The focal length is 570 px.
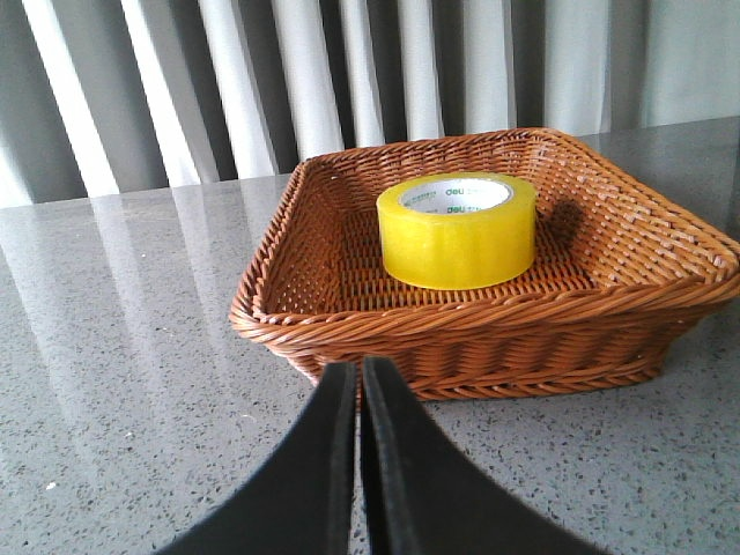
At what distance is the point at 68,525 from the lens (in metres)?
0.252

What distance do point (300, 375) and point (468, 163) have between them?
0.960 feet

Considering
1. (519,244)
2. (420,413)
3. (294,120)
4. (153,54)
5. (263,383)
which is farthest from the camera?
(294,120)

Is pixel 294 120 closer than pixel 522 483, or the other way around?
pixel 522 483

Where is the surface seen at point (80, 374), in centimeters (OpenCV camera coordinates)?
(-18.7, 7.9, 36.8)

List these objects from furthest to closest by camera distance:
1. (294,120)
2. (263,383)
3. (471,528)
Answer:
(294,120), (263,383), (471,528)

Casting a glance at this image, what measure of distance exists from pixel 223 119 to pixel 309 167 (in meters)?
0.317

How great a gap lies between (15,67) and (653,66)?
834 millimetres

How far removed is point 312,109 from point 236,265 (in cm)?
32.5

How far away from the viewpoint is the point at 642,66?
760 millimetres

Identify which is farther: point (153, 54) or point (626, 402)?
point (153, 54)

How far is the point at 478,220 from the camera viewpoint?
0.363m

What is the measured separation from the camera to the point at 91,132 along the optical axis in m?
0.743

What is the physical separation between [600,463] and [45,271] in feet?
1.693

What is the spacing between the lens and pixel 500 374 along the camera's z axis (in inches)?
11.05

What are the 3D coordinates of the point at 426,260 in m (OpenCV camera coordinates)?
(0.037, 0.006, 0.381)

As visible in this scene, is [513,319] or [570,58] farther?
[570,58]

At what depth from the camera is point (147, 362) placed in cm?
37.1

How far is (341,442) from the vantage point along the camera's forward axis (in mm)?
79

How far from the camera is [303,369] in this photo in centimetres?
27.7

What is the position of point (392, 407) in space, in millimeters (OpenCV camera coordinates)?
(3, 24, 89)

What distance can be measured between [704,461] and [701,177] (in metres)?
0.399

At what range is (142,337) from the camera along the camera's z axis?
403 mm
